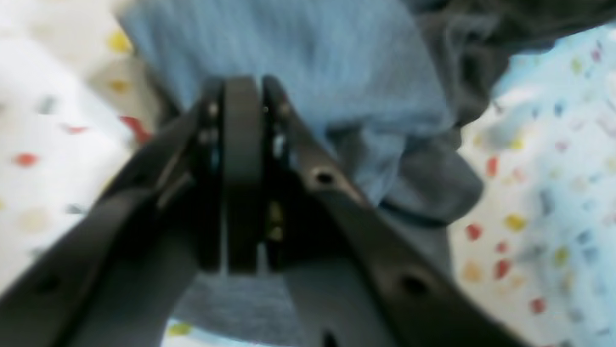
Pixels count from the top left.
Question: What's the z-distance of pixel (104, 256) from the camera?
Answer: 65 mm

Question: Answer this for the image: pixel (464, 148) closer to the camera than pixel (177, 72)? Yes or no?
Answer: no

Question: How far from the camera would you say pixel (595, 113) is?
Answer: 354 mm

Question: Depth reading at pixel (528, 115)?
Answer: 325 mm

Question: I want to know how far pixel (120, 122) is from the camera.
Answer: 201 mm

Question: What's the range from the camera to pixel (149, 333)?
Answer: 86 mm

